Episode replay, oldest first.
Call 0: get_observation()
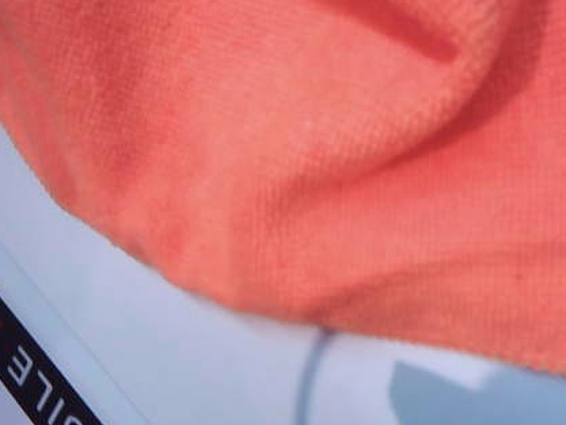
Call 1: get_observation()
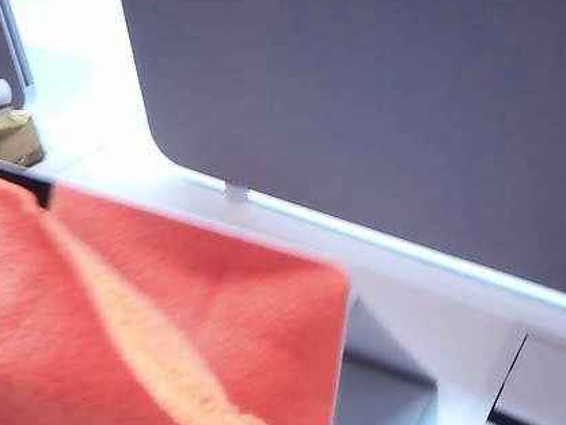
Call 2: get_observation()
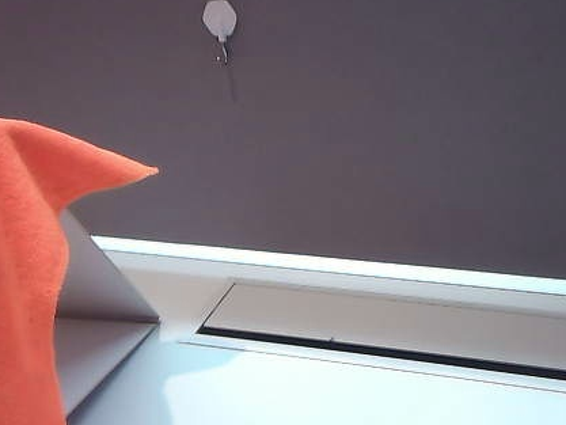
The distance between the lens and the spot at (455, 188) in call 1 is 47cm.
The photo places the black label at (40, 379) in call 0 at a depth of 23cm.
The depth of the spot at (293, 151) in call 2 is 59cm.
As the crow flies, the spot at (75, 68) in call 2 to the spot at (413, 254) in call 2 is 37cm.
